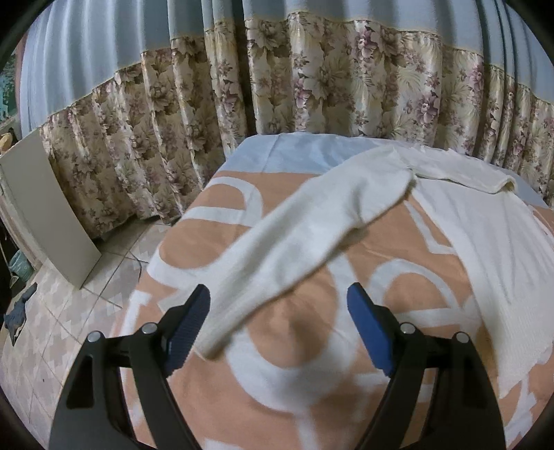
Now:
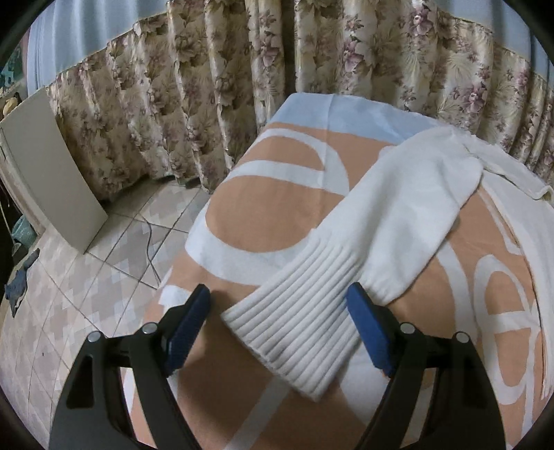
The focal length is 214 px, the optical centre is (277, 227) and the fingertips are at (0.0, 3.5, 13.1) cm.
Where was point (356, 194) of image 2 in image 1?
[260, 224]
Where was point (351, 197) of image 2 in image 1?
[255, 227]
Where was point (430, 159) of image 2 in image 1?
[350, 181]
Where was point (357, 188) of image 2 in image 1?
[264, 219]
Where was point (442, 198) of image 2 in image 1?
[340, 215]
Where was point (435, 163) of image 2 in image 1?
[353, 184]
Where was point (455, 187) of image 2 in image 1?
[368, 202]
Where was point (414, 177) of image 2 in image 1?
[326, 200]
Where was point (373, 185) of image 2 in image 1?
[277, 214]
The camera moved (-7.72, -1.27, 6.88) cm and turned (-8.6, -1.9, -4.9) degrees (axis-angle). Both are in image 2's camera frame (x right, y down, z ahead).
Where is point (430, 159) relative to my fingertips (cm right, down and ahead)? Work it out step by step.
In image 1: (350, 181)
Lens distortion: too large to triangulate
Depth ≈ 22.8 cm
Right of the camera ≈ 21.2 cm
Down from the camera ≈ -9.4 cm
From the fingertips = (right, down, depth) - fingertips = (21.2, -9.4, 22.8) - (0.0, 3.5, 13.1) = (21.2, -12.9, 9.7) cm
Would the fingertips close on that exact spot? no
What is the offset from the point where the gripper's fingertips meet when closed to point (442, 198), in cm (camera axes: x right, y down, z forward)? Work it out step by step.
In image 1: (340, 215)
Lens distortion: too large to triangulate
Depth ≈ 15.5 cm
Right of the camera ≈ 15.6 cm
Down from the camera ≈ -2.7 cm
From the fingertips = (right, down, depth) - fingertips = (15.6, -2.7, 15.5) - (0.0, 3.5, 13.1) = (15.6, -6.2, 2.4) cm
Would the fingertips close on that exact spot? no
